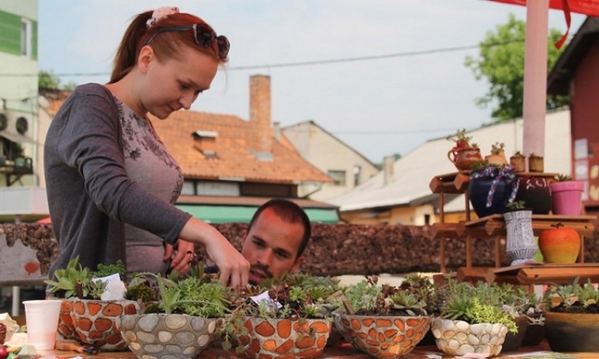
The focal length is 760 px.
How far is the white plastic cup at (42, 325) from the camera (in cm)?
172.4
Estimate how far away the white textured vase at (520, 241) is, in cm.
310.9
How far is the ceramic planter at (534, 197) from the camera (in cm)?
319.9
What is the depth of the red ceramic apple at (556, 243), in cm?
323.2
